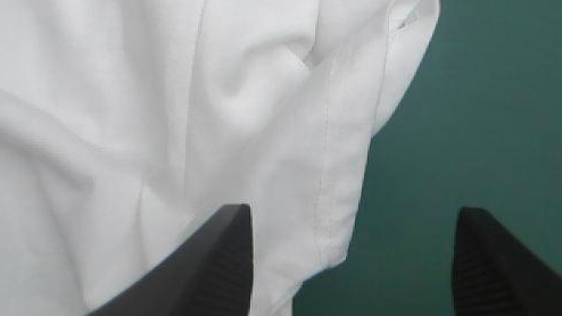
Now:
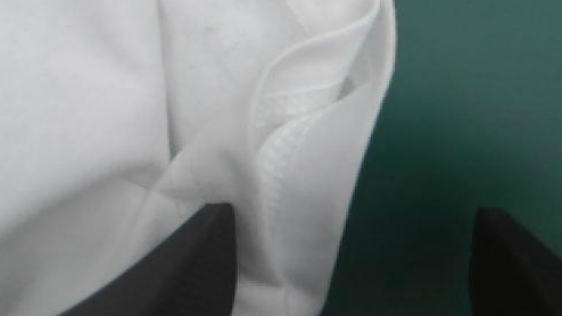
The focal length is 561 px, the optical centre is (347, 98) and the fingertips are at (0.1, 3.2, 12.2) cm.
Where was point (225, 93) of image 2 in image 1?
[346, 16]
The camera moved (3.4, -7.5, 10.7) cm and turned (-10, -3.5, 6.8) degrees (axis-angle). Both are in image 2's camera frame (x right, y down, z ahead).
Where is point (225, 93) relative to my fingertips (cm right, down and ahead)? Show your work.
In image 1: (346, 16)
Lens distortion: small
Corrected for the turn = (346, 16) rotated by (10, 3.5, -6.8) degrees = (365, -89)
Disparity in y = -89 − 93 = -182 px
Pixels from centre = -89 − 98 = -187 px
Depth = (focal length × move down − pixels from centre × move ahead) / disparity = (561 × (-7.5) − (-187) × 10.7) / (-182) = (-4207.5 − (-2000.9)) / (-182) = -2206.6 / (-182) = 12.1 cm
Right of the camera = (x − centre x) × depth / focal length = (225 − 347) × 12.1 / 561 = -2.6 cm
Down from the camera = (y − centre y) × depth / focal length = (93 − 98) × 12.1 / 561 = -0.1 cm
From the fingertips = (right, down, depth) − fingertips = (-2.6, -0.1, 12.1) − (0.1, 3.2, 12.2) = (-2.7, -3.3, -0.1) cm
Between the fingers? no
